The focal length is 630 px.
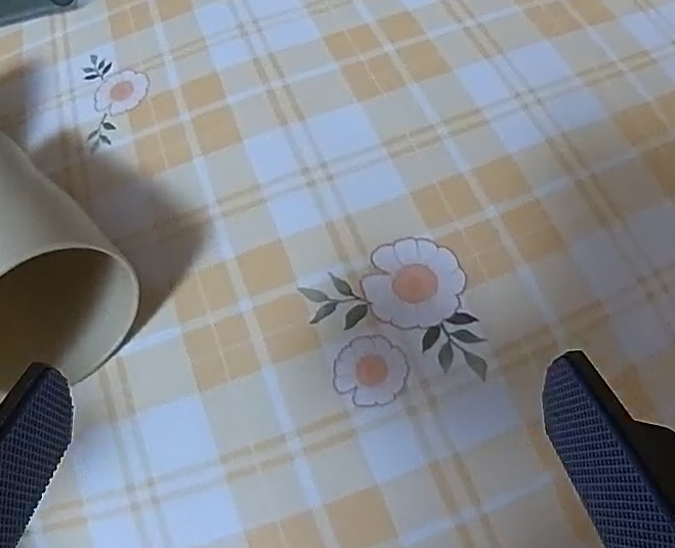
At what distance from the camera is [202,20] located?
32.1cm

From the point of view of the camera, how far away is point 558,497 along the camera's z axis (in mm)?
204

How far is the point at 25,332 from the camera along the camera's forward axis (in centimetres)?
23.2

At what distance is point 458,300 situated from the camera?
0.787ft

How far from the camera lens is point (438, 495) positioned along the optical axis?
0.209 m

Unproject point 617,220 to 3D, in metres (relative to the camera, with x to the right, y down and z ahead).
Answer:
(0.118, -0.020, 0.249)

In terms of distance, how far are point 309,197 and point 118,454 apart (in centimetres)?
13.0

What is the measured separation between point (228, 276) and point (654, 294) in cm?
17.2

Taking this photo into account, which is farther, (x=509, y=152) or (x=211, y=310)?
(x=509, y=152)

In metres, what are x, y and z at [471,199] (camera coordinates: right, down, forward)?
(0.056, -0.030, 0.259)

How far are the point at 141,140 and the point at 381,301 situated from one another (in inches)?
5.50

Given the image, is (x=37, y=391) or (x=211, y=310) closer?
(x=37, y=391)

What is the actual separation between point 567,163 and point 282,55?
0.490ft

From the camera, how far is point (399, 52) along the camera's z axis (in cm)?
29.9

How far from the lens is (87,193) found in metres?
0.276

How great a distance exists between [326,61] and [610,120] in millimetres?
141

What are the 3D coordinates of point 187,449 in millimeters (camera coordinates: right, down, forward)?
(-54, 65, 222)

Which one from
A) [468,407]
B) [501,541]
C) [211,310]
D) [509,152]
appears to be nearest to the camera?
[501,541]

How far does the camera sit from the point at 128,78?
30.7 cm

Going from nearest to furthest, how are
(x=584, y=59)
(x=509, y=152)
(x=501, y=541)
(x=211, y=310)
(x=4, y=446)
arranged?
1. (x=4, y=446)
2. (x=501, y=541)
3. (x=211, y=310)
4. (x=509, y=152)
5. (x=584, y=59)

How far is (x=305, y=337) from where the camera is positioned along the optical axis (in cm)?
23.9

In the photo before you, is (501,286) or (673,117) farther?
(673,117)

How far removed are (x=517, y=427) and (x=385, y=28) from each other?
206mm
